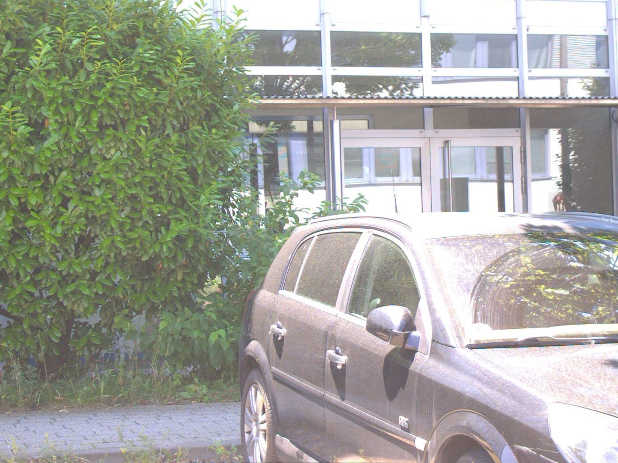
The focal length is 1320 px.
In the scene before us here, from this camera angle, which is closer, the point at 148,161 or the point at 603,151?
the point at 148,161

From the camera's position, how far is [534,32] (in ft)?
50.3

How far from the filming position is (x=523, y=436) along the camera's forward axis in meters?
4.28

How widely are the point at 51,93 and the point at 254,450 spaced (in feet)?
10.9

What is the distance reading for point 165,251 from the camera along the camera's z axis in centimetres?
983

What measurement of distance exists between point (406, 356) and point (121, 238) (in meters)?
5.00

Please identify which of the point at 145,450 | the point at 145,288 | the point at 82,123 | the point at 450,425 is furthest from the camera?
the point at 145,288

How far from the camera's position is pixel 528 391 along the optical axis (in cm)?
448

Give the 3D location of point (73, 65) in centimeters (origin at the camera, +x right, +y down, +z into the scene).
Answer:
(-172, -120, 962)

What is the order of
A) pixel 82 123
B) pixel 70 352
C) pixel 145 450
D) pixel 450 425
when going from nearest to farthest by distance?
1. pixel 450 425
2. pixel 145 450
3. pixel 82 123
4. pixel 70 352

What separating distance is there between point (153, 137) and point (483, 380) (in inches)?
225

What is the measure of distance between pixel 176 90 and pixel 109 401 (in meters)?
2.35

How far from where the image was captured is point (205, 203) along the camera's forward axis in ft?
33.3

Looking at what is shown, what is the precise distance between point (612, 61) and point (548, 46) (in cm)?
82

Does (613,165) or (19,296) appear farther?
(613,165)

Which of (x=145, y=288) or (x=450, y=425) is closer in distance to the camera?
(x=450, y=425)

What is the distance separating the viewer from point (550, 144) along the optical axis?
57.6 feet

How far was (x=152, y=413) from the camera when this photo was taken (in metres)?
9.46

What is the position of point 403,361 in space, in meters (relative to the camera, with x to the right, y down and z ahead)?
(0.38, 0.51, 5.25)

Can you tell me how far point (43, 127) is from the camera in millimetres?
9682

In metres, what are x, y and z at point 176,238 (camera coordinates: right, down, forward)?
(-1.00, 0.05, 9.95)

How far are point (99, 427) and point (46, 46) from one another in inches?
112

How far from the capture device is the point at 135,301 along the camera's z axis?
1029 cm
